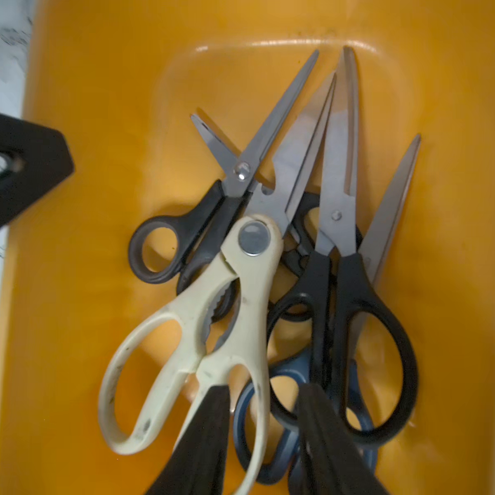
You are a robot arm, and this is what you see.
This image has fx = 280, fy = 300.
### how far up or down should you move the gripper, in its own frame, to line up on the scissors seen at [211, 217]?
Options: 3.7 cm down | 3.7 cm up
3.7 cm up

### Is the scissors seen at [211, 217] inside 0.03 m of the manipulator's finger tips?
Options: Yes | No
No

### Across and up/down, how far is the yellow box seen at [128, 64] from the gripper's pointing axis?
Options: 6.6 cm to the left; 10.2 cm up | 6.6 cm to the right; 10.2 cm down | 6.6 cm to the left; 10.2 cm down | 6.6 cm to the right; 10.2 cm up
6.6 cm to the left; 10.2 cm up

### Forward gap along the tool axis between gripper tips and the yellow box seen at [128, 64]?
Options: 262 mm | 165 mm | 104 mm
104 mm

